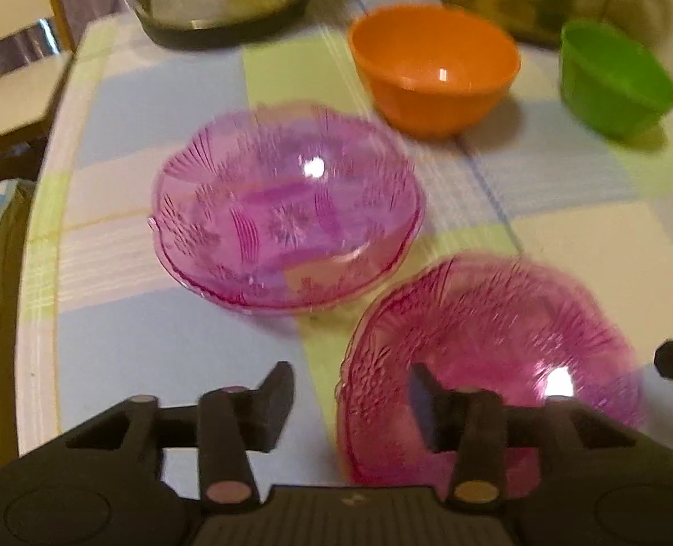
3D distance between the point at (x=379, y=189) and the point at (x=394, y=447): 17.5 centimetres
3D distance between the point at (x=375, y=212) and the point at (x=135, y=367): 19.5 centimetres
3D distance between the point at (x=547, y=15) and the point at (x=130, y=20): 56.0 centimetres
